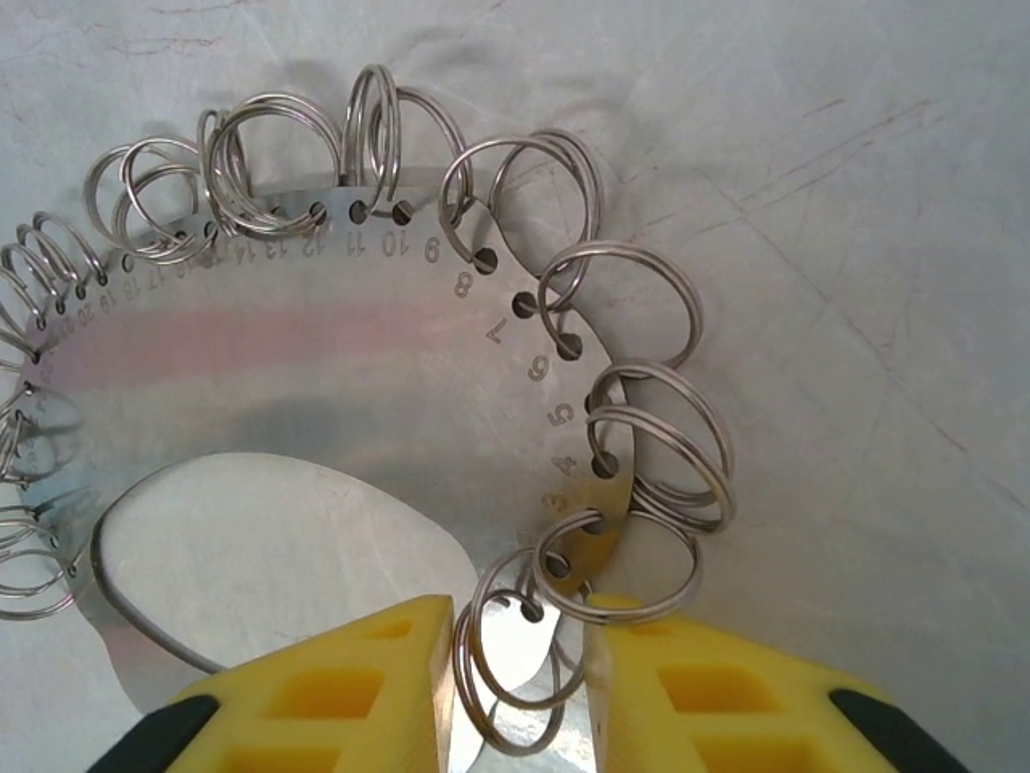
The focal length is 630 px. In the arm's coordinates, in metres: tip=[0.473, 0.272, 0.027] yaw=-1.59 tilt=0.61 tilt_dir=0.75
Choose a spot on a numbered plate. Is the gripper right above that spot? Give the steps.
Numbered plate: pixel (348, 347)
Where the gripper would land: (544, 604)
Error right in the image ≈ -0.037 m
Error up in the image ≈ 0.042 m
Image right, in the arm's axes = (cos(yaw), sin(yaw)) = (cos(-1.59), sin(-1.59)) = (-0.019, -1.000)
Image up, in the arm's axes = (-sin(yaw), cos(yaw)) = (1.000, -0.019)
Move = error right * image right + error up * image up = -0.037 * (-0.019, -1.000) + 0.042 * (1.000, -0.019) = (0.043, 0.036) m
Target = tip + move = (0.473, 0.272) + (0.043, 0.036) = (0.516, 0.308) m
Length of the move = sqrt(0.043^2 + 0.036^2) = 0.056 m
Lined up (within 0.02 m)? 0.056 >= 0.02, so no
